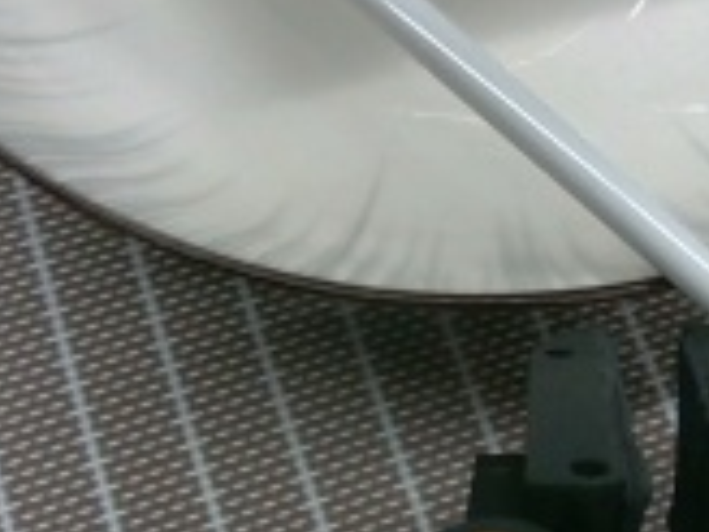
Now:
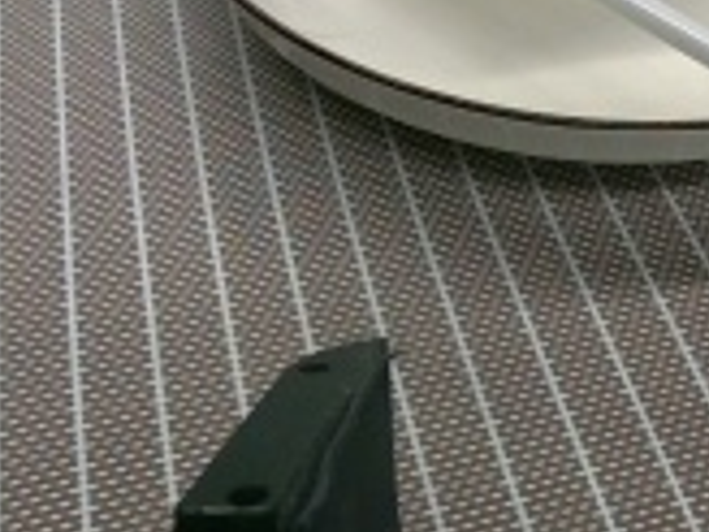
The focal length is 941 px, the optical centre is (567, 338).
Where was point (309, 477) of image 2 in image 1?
on the gripper
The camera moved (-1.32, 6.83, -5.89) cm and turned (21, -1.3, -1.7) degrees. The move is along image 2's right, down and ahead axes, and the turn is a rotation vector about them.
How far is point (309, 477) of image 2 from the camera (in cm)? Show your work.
Match in image 1: it moves with the camera, so can't triangulate
Depth: about 7.3 cm
